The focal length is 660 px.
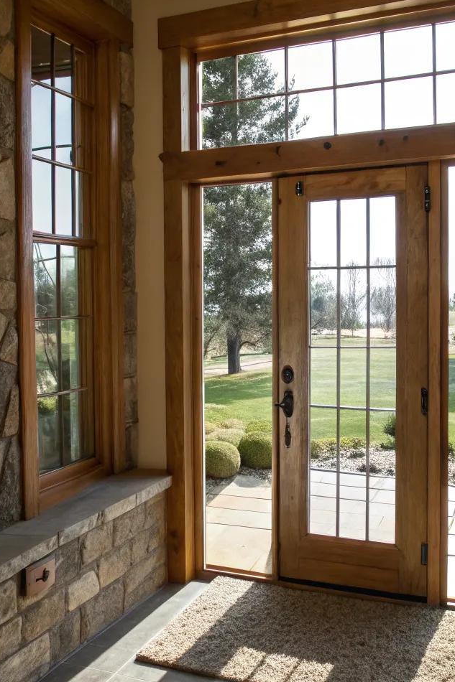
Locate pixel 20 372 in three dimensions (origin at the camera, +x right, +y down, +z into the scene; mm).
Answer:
(-917, 138, 3022)

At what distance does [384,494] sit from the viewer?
11.4ft

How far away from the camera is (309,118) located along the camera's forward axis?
348 centimetres

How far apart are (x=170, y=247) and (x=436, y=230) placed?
1474 millimetres

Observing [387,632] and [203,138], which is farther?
[203,138]

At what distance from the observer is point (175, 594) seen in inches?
145

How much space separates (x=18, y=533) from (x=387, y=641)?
67.5 inches

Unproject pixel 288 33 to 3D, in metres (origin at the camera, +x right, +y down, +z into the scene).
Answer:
(0.33, -1.69, 3.51)

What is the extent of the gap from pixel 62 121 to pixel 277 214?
48.4 inches

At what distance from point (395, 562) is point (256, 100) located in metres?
2.61

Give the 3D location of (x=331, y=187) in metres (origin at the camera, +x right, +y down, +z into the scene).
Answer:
(0.55, -0.82, 3.43)

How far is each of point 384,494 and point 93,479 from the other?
156 cm

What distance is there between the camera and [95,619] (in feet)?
10.7

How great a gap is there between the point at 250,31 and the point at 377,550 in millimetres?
2881

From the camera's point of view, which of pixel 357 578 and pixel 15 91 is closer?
pixel 15 91

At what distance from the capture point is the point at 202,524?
389 cm

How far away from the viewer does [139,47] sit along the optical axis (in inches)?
149

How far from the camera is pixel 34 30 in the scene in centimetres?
329

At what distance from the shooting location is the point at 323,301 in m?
3.52

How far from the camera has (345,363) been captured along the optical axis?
137 inches

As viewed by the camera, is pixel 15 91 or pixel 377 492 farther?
pixel 377 492
